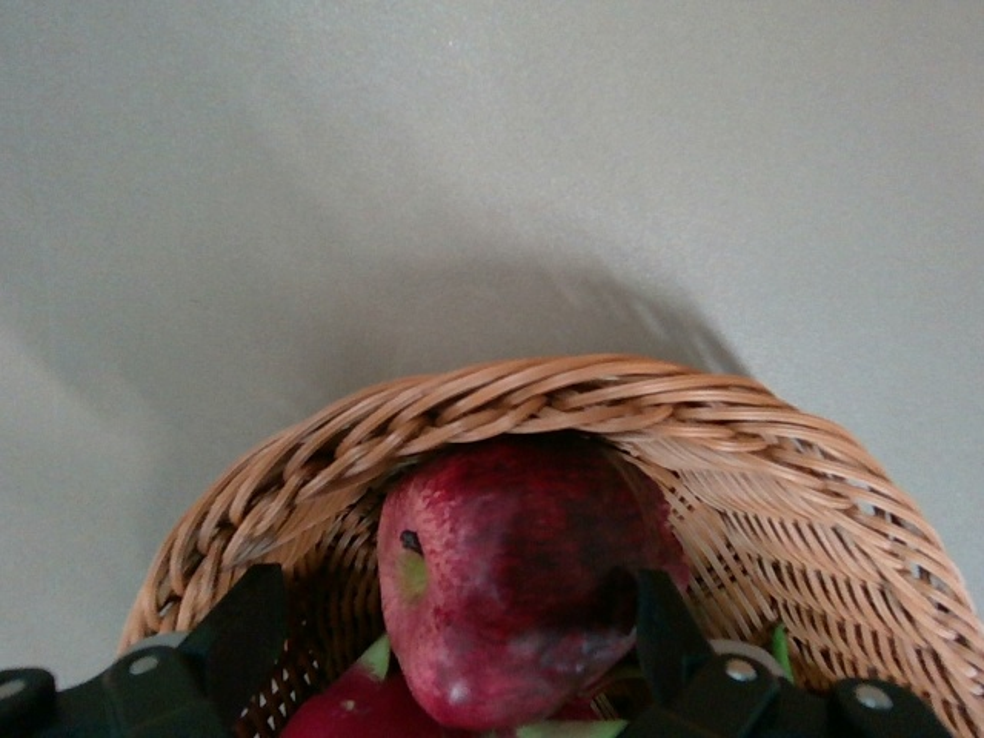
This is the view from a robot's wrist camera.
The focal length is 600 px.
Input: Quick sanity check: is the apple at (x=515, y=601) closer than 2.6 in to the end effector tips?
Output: yes
